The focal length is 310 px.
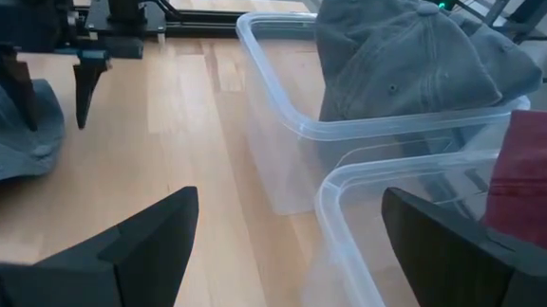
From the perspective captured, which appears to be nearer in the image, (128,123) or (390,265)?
(390,265)

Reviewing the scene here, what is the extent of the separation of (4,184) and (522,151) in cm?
44.8

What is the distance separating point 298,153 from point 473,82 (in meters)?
0.14

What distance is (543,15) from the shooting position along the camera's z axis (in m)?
2.69

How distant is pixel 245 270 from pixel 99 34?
1.515ft

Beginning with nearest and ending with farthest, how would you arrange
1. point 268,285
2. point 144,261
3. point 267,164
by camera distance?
point 144,261 → point 268,285 → point 267,164

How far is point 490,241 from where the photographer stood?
70mm

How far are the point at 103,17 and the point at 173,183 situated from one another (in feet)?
1.22

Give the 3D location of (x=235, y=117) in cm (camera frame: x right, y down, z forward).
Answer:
(-5.5, -5.2, 43.7)

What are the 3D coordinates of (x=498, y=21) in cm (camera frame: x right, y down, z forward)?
(201.3, -118.8, 278.9)

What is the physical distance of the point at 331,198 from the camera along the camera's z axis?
0.600 feet

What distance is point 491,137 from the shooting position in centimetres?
26.6

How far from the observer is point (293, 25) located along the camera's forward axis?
0.35 m

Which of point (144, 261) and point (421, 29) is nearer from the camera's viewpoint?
point (144, 261)

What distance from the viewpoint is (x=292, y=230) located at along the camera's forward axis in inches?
12.84

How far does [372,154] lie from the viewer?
0.26 meters

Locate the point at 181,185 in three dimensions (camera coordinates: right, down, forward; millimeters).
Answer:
(-103, 36, 342)

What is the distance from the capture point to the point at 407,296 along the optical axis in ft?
0.98

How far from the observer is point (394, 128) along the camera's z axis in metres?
0.24

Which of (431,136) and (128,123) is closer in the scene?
(431,136)

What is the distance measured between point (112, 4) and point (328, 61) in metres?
0.40

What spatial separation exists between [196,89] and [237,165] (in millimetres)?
166

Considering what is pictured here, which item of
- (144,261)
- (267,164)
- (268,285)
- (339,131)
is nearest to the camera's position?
(144,261)
